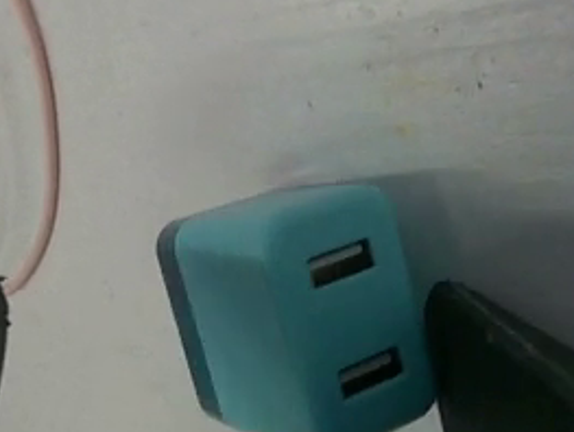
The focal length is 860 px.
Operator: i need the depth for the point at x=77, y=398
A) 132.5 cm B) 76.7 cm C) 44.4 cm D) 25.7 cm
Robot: D
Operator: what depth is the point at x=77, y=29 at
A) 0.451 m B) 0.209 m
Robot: B
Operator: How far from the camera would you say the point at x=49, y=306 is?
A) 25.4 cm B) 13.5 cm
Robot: A
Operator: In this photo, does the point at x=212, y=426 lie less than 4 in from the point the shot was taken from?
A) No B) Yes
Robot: A
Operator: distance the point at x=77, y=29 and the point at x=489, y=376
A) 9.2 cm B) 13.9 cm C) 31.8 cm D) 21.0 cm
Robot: B
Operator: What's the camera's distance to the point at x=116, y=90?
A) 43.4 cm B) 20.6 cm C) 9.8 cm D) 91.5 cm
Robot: B
